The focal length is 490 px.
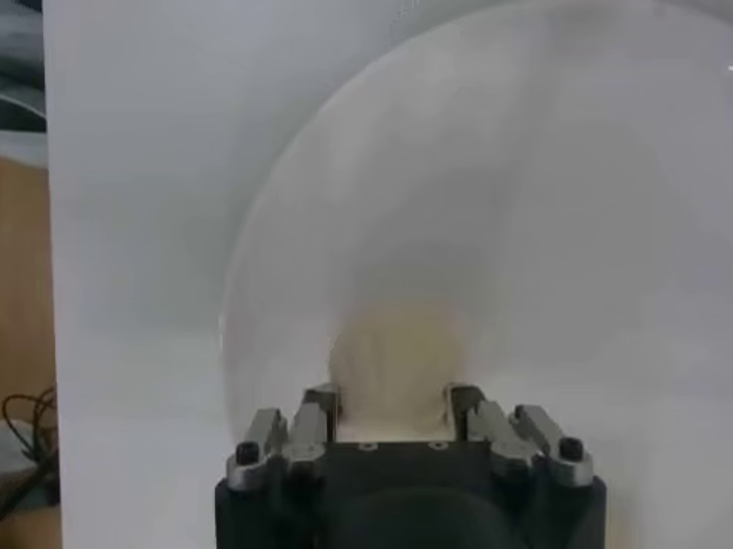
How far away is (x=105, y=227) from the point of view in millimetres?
242

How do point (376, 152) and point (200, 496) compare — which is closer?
point (376, 152)

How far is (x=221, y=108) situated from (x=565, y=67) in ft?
0.51

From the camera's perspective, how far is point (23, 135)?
73.7 cm

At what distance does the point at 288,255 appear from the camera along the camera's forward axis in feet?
0.74

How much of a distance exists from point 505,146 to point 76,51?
20.5 centimetres

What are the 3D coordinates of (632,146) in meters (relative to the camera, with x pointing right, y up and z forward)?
(0.118, 0.057, 0.217)

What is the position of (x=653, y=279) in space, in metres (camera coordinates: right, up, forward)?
(0.135, -0.003, 0.229)

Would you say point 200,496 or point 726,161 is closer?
point 726,161

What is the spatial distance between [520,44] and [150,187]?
0.18 meters

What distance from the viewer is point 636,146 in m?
0.22

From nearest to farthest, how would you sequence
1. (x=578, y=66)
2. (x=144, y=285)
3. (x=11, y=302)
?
(x=578, y=66) → (x=144, y=285) → (x=11, y=302)

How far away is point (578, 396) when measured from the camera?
238 mm

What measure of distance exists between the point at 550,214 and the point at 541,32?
77mm

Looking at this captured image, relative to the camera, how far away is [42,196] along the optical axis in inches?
38.31

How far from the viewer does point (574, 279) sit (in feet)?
0.76

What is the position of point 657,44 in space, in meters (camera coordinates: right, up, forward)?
(0.121, 0.096, 0.204)

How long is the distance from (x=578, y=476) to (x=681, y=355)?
129 mm

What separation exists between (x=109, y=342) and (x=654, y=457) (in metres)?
0.28

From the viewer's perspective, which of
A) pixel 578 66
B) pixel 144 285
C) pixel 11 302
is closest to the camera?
pixel 578 66

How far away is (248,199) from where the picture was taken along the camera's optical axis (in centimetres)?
23.8

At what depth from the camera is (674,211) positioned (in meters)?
0.22

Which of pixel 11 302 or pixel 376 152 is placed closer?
pixel 376 152
